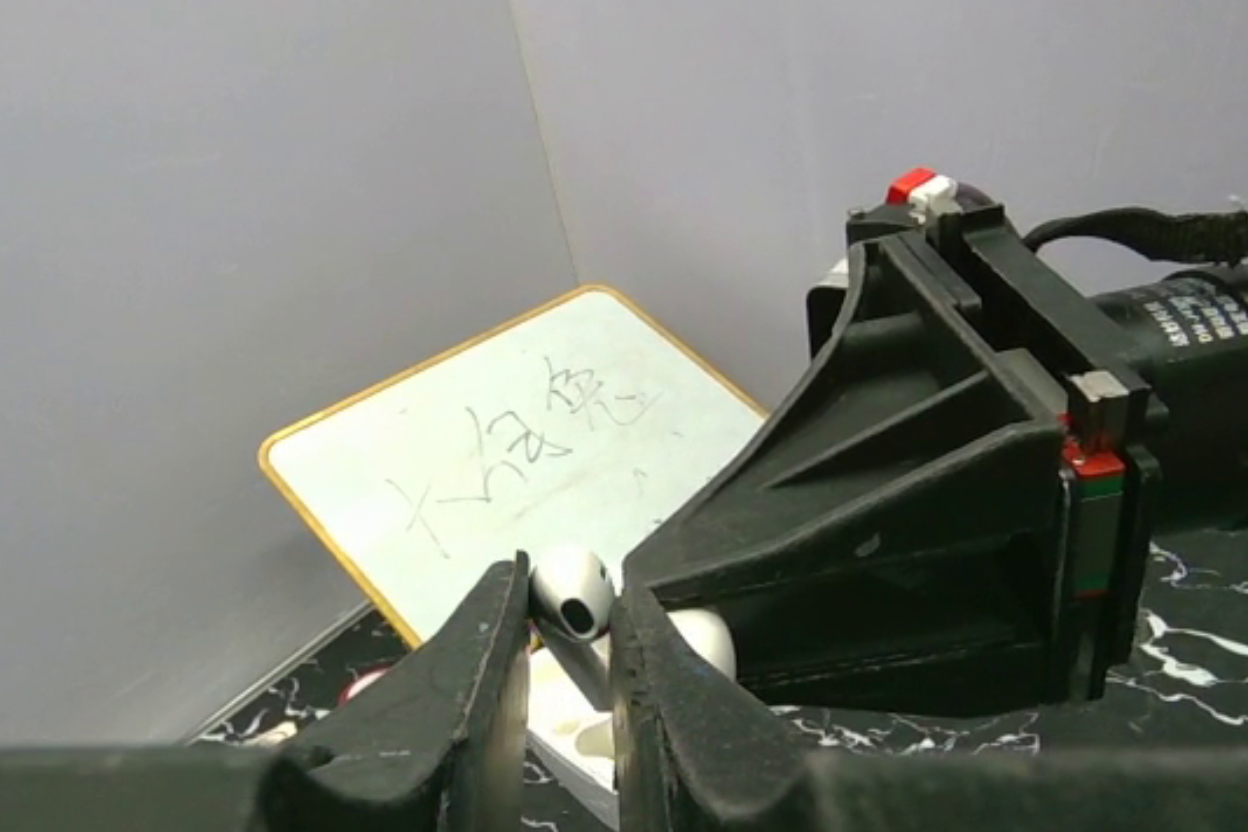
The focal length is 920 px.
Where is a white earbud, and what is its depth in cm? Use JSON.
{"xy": [569, 580], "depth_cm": 13.6}
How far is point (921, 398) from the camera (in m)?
0.197
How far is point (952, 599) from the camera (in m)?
0.187
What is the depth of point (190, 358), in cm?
55.6
